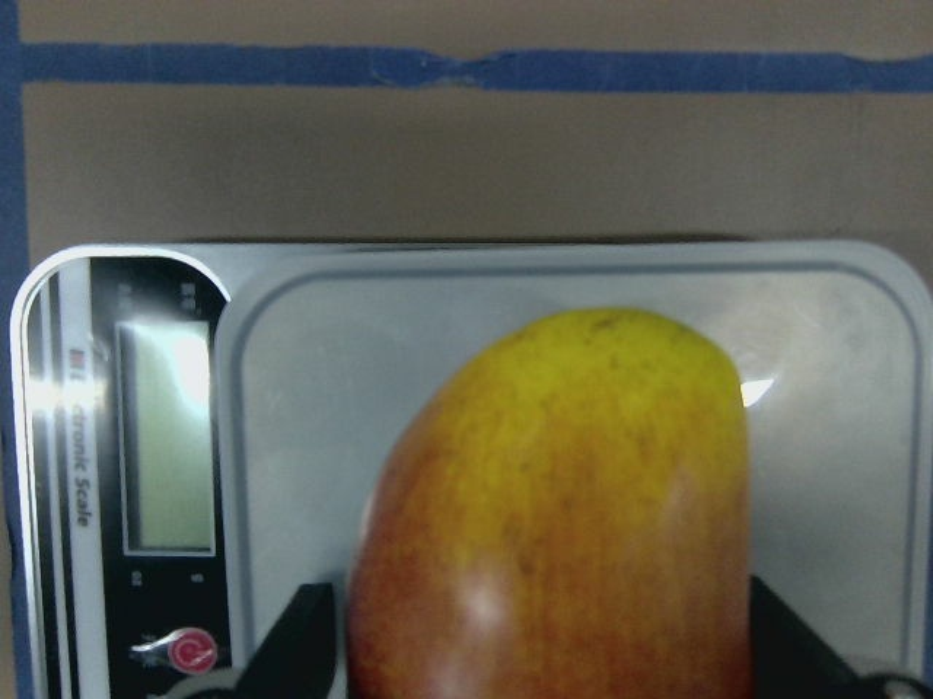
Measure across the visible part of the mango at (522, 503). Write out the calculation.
Physical size ~ 7.2 cm
Opposite edges: (373, 503), (748, 503)
Size in the image = 748 - 373 = 375 px
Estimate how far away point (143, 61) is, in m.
0.171
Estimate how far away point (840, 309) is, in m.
0.139
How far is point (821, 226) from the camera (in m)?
0.175
